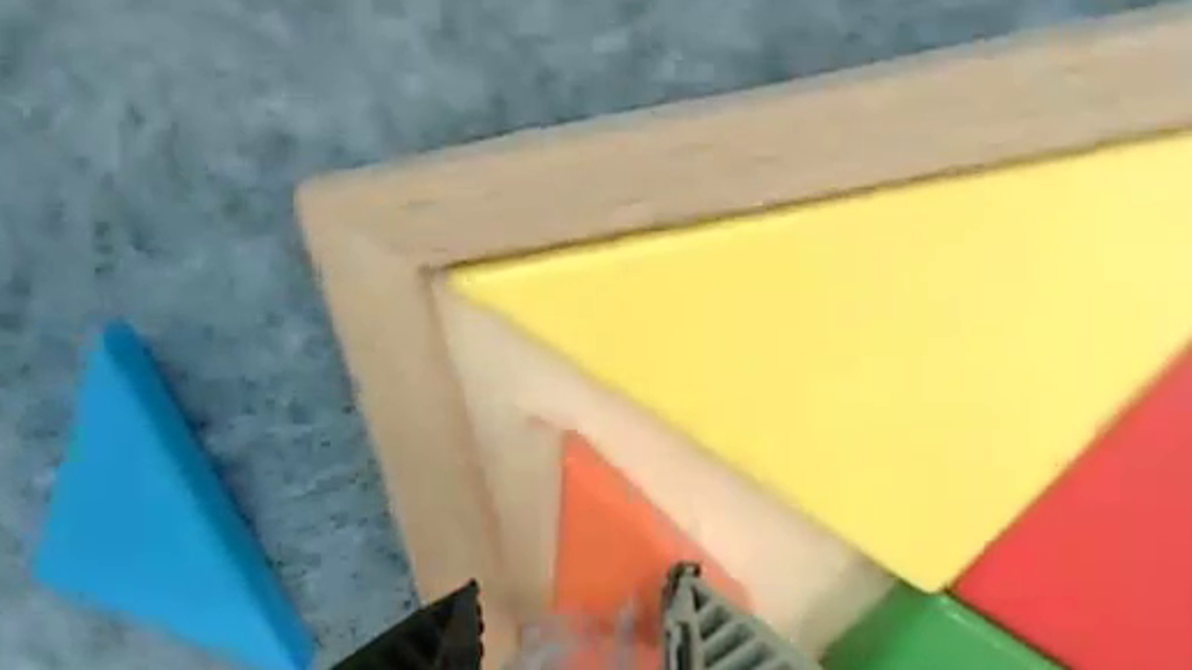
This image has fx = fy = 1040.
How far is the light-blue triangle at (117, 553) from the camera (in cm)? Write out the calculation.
True size ≈ 2.3 cm
Edge pixels: (57, 588), (227, 490)
Apparent size = √((227 − 57)² + (588 − 490)²) = 196 px
Depth = focal length × true size ÷ apparent size = 1040 × 2.3 ÷ 196 = 12.2 cm
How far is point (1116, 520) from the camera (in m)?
0.12
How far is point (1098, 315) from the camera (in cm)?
10.9
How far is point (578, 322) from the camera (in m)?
0.11
